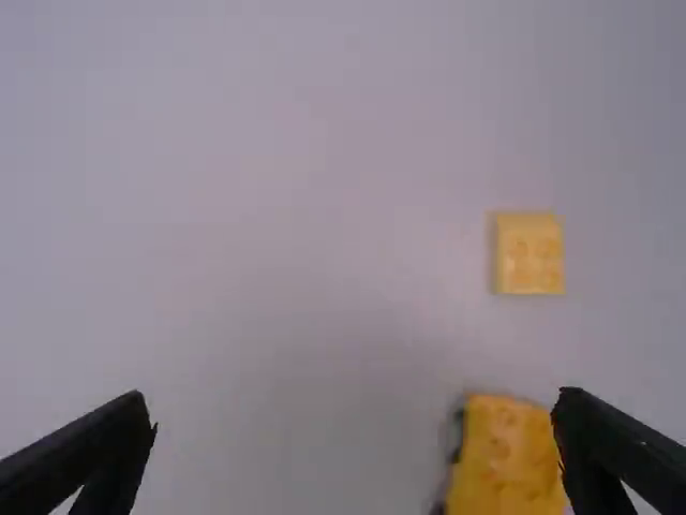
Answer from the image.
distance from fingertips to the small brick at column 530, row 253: 16.4 centimetres
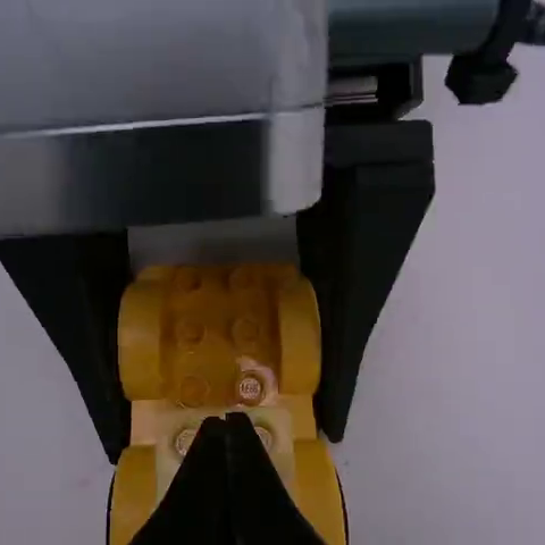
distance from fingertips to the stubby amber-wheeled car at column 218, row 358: 2.4 centimetres
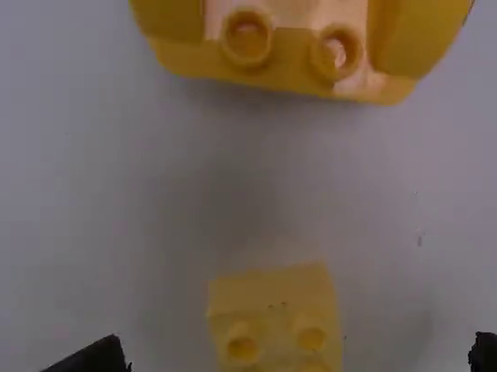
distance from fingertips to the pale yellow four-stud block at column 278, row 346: 1.0 centimetres
